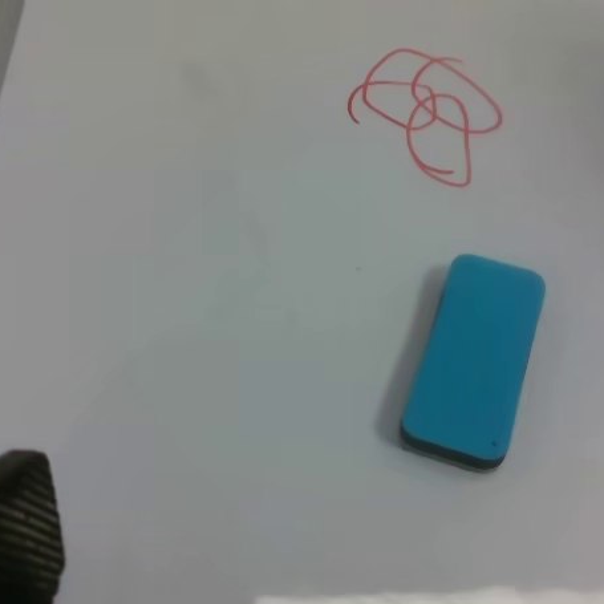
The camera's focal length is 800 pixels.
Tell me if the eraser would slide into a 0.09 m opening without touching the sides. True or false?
true
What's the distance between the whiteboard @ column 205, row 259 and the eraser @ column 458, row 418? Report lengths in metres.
0.159
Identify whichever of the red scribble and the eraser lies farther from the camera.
red scribble
